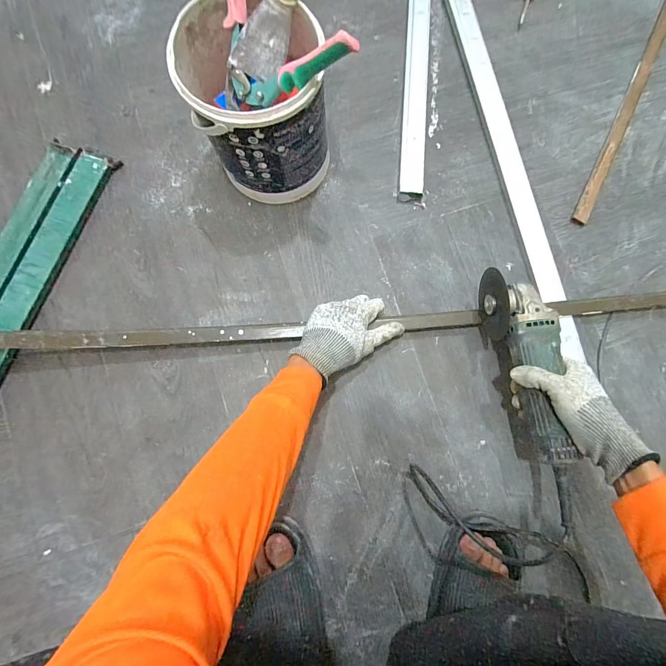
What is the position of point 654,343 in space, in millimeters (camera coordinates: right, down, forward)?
(538, 19, 538)

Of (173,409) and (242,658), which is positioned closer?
(242,658)

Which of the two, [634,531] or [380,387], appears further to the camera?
[380,387]

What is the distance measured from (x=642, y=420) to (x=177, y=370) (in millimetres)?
742

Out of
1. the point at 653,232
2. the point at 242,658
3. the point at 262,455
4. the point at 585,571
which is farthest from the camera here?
the point at 653,232

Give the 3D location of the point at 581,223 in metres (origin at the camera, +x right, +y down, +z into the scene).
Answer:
(0.431, -0.189, 0.572)

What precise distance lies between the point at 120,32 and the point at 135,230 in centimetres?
35.3

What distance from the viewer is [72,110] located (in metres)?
0.630

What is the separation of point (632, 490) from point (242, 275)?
1.898 ft

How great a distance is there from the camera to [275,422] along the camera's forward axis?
34.9cm

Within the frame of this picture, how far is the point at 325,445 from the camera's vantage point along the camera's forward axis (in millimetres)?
534

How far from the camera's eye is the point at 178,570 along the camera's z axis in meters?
0.222

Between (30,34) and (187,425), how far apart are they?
28.04 inches

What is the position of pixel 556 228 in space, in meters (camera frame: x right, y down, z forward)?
(0.389, -0.181, 0.577)

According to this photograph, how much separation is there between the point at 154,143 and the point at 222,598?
65.7 centimetres

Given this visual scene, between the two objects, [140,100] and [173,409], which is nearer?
[173,409]

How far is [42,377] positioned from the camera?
56.3 cm

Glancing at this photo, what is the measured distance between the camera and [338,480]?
527 mm

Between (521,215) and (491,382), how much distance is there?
284 mm

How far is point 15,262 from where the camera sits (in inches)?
22.23

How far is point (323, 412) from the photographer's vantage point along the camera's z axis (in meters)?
0.541

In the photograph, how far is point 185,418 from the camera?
1.803 ft

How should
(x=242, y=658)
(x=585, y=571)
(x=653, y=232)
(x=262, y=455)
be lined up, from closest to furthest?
(x=262, y=455), (x=242, y=658), (x=585, y=571), (x=653, y=232)
